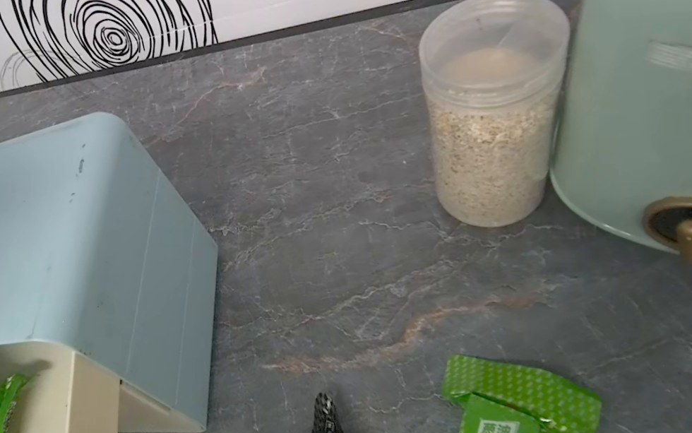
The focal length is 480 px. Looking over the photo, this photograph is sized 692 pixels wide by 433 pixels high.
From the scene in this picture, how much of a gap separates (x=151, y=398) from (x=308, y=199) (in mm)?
197

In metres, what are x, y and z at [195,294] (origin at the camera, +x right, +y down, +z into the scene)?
(-0.103, 0.051, 0.317)

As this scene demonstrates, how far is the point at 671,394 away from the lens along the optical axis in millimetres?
294

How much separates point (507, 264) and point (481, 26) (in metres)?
0.139

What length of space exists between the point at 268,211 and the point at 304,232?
38mm

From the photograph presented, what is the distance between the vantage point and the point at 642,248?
332 millimetres

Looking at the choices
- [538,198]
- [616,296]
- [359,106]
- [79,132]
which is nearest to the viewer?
[79,132]

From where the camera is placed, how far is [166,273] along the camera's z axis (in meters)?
0.278

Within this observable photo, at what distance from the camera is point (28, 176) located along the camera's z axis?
0.228m

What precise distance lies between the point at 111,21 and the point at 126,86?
0.314 ft

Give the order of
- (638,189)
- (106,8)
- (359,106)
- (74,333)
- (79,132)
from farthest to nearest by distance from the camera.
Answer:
1. (106,8)
2. (359,106)
3. (638,189)
4. (79,132)
5. (74,333)

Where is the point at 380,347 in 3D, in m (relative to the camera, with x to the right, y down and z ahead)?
(0.018, 0.077, 0.324)

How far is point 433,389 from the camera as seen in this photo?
30.9 cm

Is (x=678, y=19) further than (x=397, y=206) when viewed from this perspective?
No

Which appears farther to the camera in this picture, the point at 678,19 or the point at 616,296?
the point at 616,296

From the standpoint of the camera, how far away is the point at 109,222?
22.1cm

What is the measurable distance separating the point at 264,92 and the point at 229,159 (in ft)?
0.265

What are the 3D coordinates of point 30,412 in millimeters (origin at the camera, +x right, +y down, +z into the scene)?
(-161, 97, 215)

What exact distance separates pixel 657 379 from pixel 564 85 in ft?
0.475

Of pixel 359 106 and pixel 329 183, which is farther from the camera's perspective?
pixel 359 106

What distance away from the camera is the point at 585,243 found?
340 mm

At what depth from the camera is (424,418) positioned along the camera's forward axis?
30.2 centimetres

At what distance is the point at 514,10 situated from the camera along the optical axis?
0.274 metres
